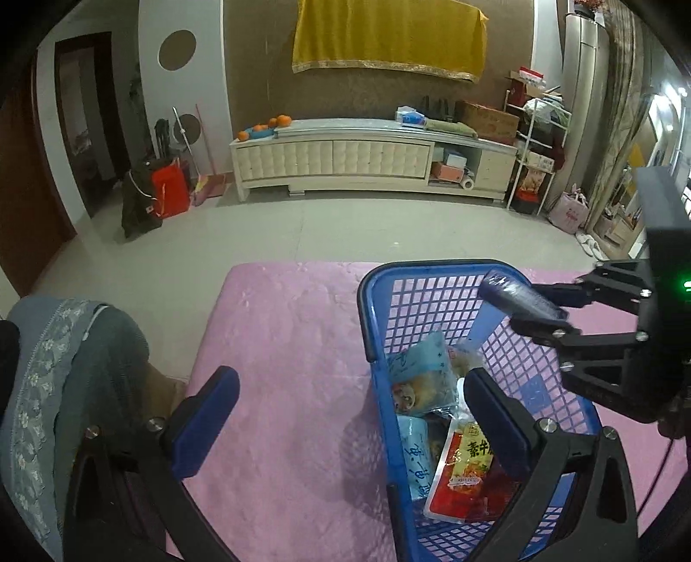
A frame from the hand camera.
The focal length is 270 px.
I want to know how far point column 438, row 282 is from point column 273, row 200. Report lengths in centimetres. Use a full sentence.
The distance of point column 438, row 282 from point column 273, row 200 is about 139.5 cm.
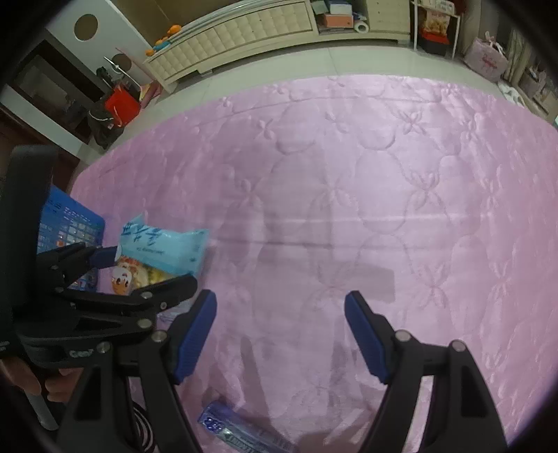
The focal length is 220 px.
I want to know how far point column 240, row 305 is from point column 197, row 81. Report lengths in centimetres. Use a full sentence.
The distance of point column 240, row 305 from point column 197, row 81 is about 157.0 cm.
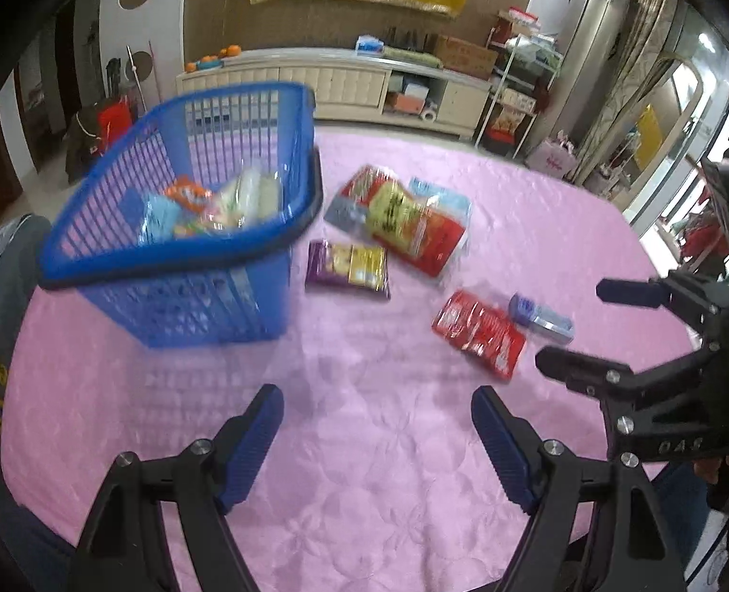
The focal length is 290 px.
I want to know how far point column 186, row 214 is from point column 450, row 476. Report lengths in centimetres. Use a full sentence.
The distance of point column 186, row 214 from point column 450, row 476 is about 30.8 cm.
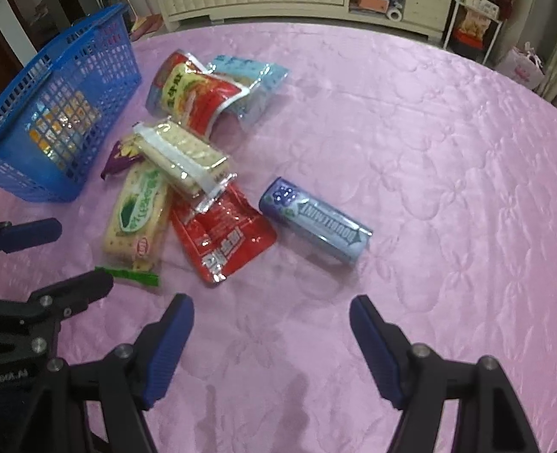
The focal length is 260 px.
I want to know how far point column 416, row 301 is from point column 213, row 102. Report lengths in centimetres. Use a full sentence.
The distance of point column 416, row 301 from point column 213, row 102 is about 22.4 cm.
